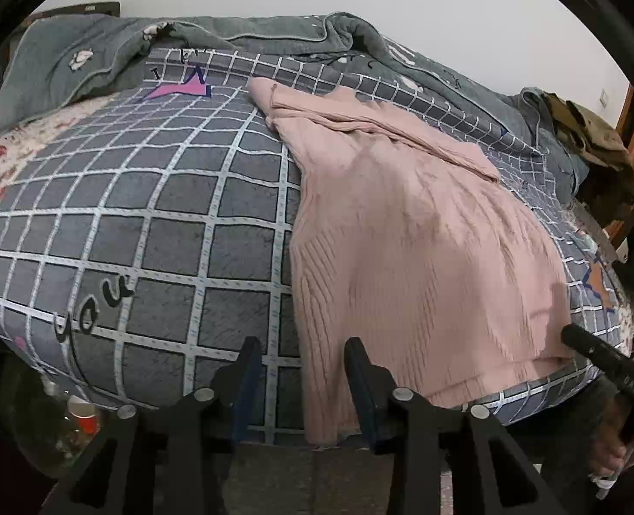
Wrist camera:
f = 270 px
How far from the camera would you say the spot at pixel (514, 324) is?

143 mm

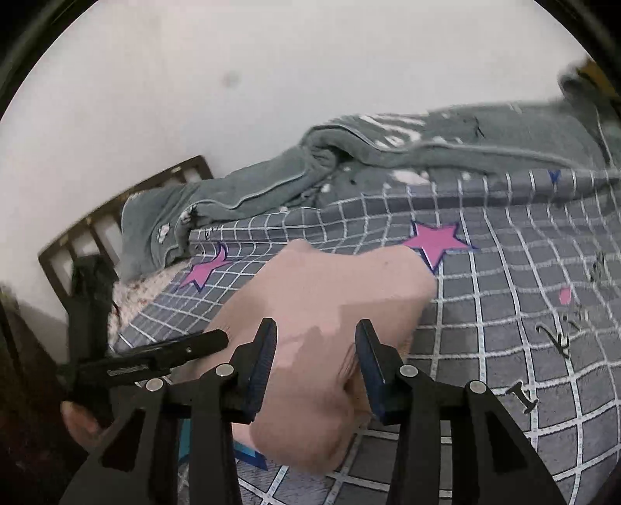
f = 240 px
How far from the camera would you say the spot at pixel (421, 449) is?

43 mm

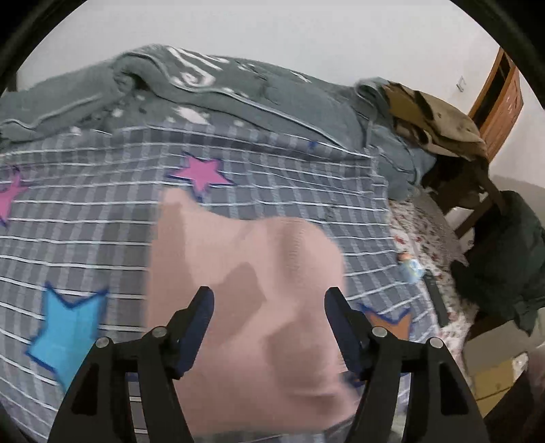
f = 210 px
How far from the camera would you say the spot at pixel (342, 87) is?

621 mm

